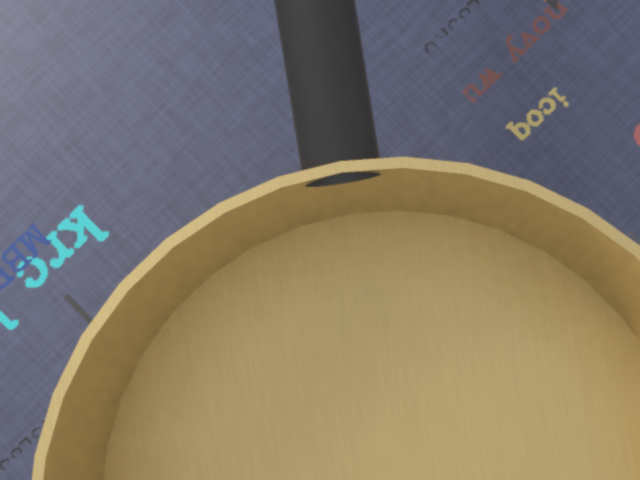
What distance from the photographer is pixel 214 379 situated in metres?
0.70

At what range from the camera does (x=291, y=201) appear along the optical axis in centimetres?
62.8

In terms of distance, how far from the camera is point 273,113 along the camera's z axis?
0.71 m

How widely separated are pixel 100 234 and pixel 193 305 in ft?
0.13

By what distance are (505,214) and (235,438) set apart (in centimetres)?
11.8

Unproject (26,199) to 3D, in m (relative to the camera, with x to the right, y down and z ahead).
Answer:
(-0.096, -0.013, 0.708)

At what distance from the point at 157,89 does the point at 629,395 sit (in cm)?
18.2

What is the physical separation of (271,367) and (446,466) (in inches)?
2.53

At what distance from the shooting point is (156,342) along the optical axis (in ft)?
2.30

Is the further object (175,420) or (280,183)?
(175,420)

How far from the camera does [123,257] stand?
0.71m

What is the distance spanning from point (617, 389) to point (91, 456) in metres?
0.17

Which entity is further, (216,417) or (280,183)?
(216,417)

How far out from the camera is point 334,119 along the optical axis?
59.0 cm

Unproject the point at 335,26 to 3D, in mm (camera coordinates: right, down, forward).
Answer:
(4, -58, 588)

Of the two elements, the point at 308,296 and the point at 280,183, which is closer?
the point at 280,183

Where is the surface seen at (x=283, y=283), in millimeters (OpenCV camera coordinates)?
(-12, 14, 700)

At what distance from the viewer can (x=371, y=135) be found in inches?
23.45

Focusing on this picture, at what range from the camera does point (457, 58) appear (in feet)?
2.32

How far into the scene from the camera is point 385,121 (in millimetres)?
707

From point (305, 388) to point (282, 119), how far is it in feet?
0.29
